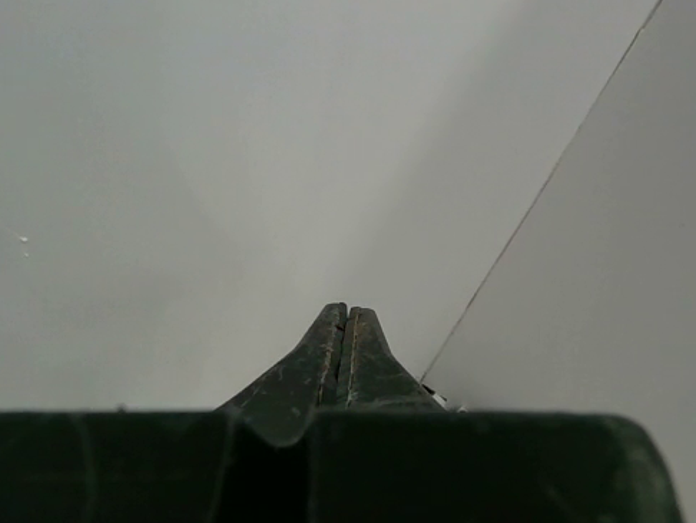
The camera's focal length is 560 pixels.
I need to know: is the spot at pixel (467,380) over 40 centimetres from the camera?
Yes.
